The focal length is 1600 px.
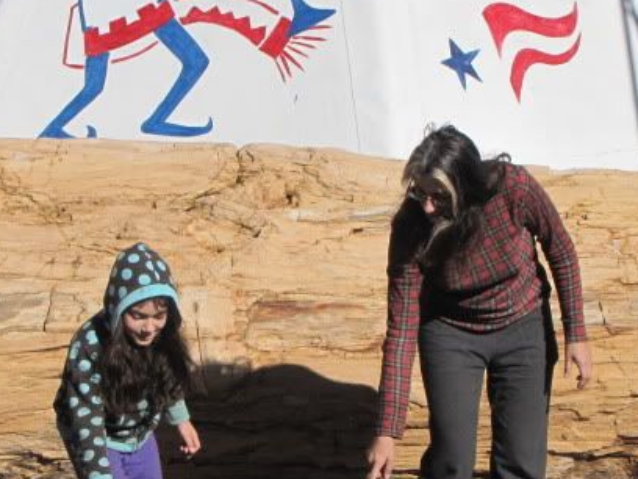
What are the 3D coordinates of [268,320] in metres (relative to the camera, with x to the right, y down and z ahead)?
(-0.15, 0.24, 4.79)

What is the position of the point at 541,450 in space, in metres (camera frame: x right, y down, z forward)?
(0.60, 0.57, 4.29)

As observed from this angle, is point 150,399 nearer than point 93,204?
Yes

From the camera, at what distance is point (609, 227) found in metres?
5.01

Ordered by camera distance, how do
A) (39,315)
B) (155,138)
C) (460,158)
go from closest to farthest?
(460,158), (39,315), (155,138)

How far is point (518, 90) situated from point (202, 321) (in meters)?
3.18

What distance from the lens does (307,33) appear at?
722cm

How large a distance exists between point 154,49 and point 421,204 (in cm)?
353

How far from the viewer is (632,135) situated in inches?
308

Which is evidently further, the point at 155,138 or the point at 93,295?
the point at 155,138

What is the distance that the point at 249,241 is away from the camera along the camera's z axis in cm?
492

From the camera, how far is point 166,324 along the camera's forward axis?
3.90 meters

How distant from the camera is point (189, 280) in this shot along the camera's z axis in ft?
15.8

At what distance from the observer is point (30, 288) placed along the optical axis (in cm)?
474

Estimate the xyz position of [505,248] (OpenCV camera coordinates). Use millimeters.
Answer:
(480, 22, 4114)

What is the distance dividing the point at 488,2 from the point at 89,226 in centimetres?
319

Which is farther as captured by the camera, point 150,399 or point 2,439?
point 2,439

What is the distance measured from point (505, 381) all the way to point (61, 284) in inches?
54.7

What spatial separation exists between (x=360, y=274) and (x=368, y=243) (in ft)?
0.42

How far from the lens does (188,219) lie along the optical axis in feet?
16.4

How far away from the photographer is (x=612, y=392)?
4838mm

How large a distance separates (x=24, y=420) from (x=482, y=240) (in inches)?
59.9

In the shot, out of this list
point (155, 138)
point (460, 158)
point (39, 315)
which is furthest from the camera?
point (155, 138)
